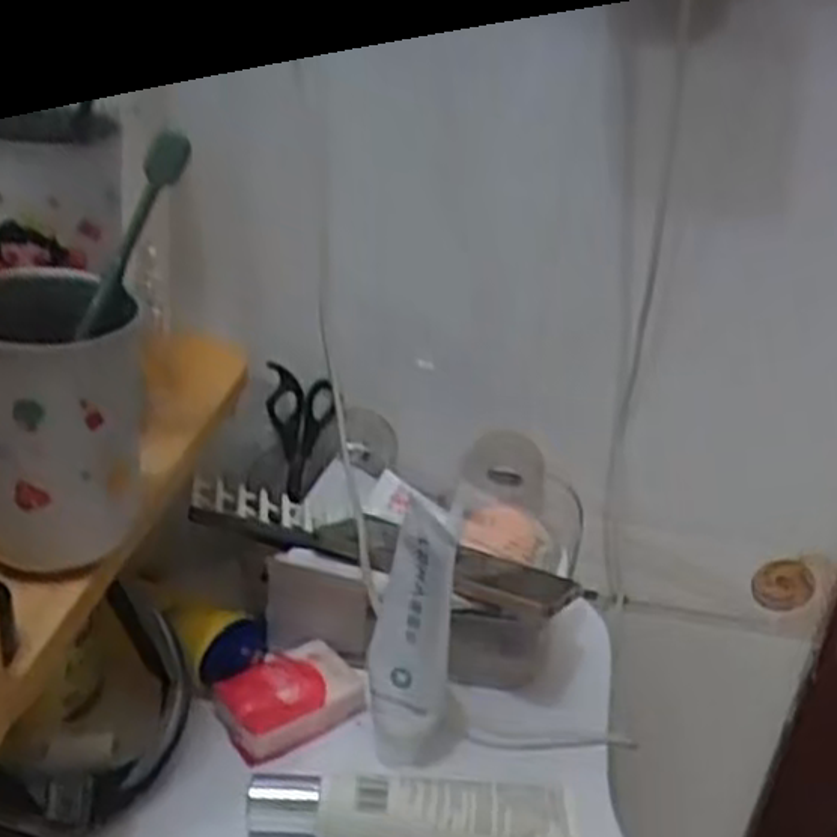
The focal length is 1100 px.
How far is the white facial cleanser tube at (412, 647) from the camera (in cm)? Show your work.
Endpoints: (417, 495), (403, 766)
Actual span: about 15.4 cm
Span in the image = sqrt((417 - 403)^2 + (766 - 495)^2) = 271 px
Depth = focal length * actual span / span in the image = 1100 * 15.4 / 271 = 62.5 cm
